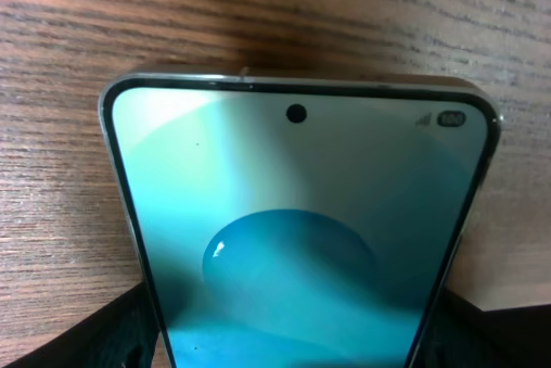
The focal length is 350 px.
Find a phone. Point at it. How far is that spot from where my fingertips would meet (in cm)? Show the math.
Where the fingertips would meet: at (287, 298), depth ≈ 9.5 cm
Phone: at (302, 176), depth ≈ 6.2 cm
Ahead = object depth − fingertip depth = 6.2 − 9.5 = -3.3 cm
Right of the fingertips ≈ 0.3 cm
Down from the fingertips ≈ -3.3 cm
Total distance = √(ahead² + right² + down²) = √((-3.3)² + 0.3² + (-3.3)²) = 4.7 cm
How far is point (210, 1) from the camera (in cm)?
6.4
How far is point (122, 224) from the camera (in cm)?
8.4
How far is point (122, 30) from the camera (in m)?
0.06
